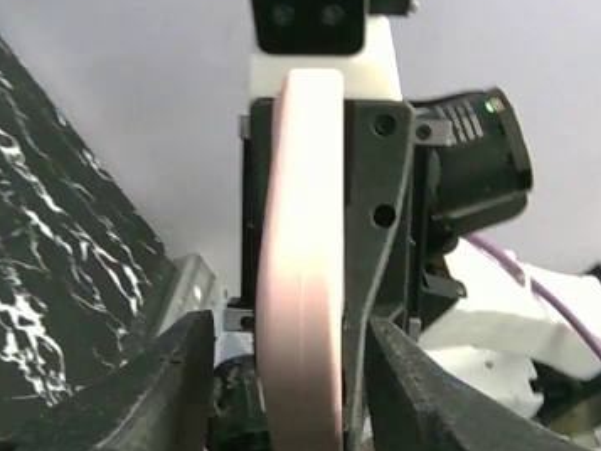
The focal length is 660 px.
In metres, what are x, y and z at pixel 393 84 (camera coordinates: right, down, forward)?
(0.034, -0.052, 0.246)

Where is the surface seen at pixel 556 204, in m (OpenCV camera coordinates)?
(0.287, -0.023, 0.742)

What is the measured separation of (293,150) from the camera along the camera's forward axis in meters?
0.103

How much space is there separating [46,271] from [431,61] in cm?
41.1

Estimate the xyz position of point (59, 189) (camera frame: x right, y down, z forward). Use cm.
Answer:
(-22.6, -3.4, 61.9)

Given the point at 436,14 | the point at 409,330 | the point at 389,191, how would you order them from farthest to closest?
the point at 436,14, the point at 409,330, the point at 389,191

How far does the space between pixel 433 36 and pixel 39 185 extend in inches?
15.55

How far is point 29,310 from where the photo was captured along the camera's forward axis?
0.507 meters

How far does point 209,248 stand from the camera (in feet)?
2.604

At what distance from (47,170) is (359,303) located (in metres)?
0.488

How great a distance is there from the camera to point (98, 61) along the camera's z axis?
675 millimetres

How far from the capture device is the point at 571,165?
715mm

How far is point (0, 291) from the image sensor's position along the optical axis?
48.9 centimetres

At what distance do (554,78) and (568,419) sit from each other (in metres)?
0.338

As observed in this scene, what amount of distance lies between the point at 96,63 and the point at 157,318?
0.880ft

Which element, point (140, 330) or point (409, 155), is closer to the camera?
point (409, 155)

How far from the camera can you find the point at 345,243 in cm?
21.6

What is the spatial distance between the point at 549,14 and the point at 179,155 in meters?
0.400

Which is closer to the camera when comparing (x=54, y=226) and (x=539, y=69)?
(x=54, y=226)

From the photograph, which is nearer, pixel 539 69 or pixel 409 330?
pixel 409 330

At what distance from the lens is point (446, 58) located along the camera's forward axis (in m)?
0.654

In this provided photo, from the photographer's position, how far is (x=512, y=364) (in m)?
0.522

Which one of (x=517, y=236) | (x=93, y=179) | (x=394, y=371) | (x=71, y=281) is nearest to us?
(x=394, y=371)
